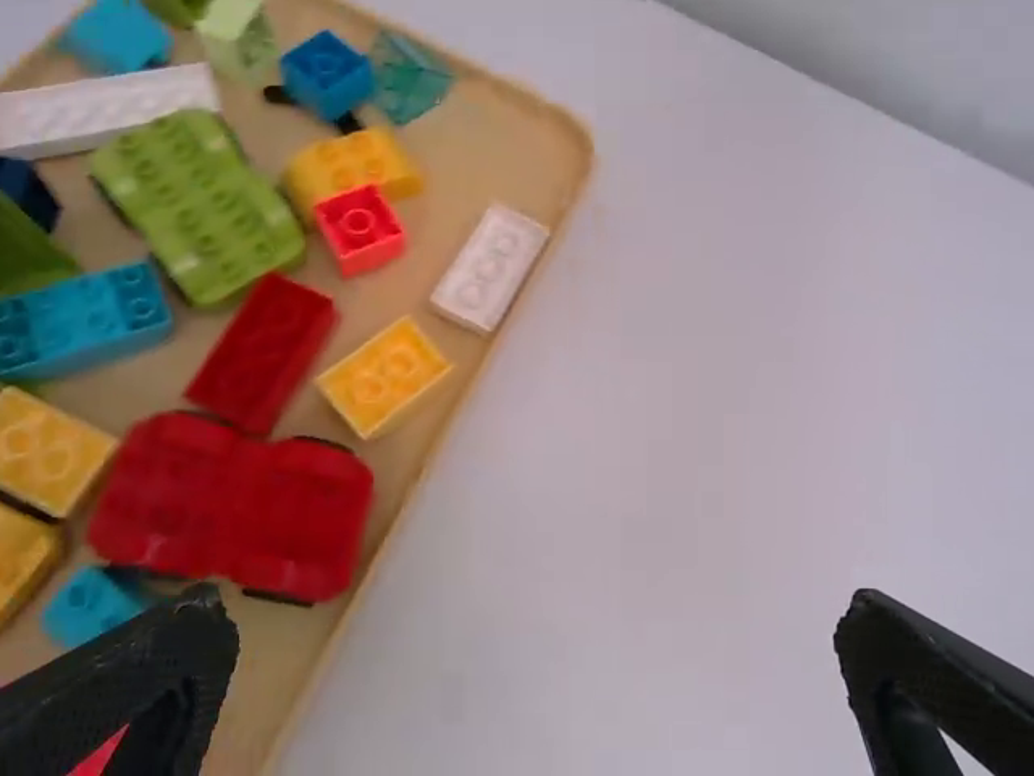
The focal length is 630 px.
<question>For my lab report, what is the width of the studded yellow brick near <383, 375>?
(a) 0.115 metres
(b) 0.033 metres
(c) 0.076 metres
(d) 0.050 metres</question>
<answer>b</answer>
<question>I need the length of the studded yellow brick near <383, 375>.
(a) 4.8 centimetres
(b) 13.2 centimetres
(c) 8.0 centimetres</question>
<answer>a</answer>
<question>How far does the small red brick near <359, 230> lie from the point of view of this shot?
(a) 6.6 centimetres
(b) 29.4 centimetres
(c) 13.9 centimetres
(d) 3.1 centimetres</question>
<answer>b</answer>
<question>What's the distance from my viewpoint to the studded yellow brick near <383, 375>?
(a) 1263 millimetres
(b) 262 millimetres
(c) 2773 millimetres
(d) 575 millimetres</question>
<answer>b</answer>
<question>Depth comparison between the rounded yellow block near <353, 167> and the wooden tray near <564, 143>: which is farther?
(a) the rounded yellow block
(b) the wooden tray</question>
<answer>b</answer>
